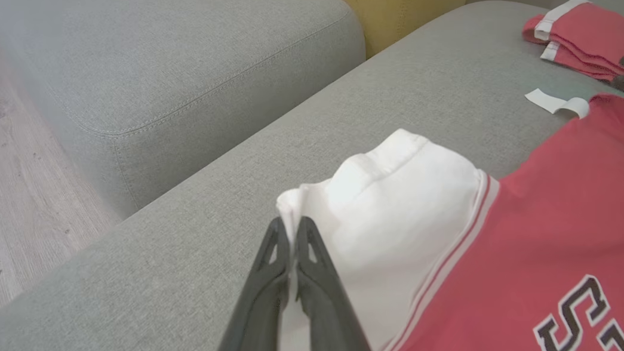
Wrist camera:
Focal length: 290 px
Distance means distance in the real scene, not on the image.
Please compute the straight-line distance between point (276, 286) and point (550, 185).
Answer: Approximately 0.239 m
Which is at less depth: point (48, 31) or point (276, 286)?
Answer: Point (276, 286)
What's the camera depth reading for point (114, 265)?
Answer: Approximately 0.211 m
At what distance from the camera does point (473, 338) appear?
Answer: Approximately 0.165 m
At what distance from the camera does point (280, 252) appear?
Answer: Approximately 0.085 m
At what distance from the camera does point (550, 185) appear?
Answer: Approximately 0.223 m
I need to know: is point (101, 126) over 0.2 m from the camera?
Answer: Yes
Please give distance of point (280, 252) from point (101, 126).
Answer: Approximately 0.403 m
